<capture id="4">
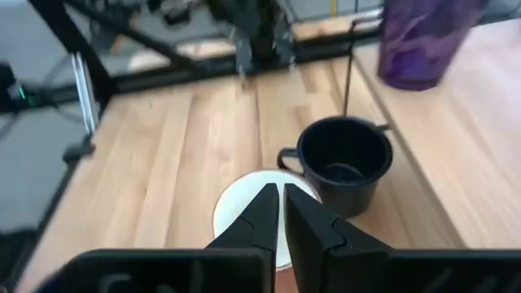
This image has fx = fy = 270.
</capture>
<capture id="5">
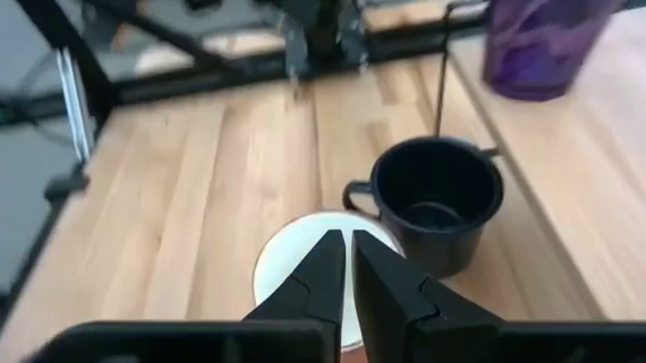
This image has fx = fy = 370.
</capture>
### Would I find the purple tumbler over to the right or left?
right

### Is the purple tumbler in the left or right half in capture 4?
right

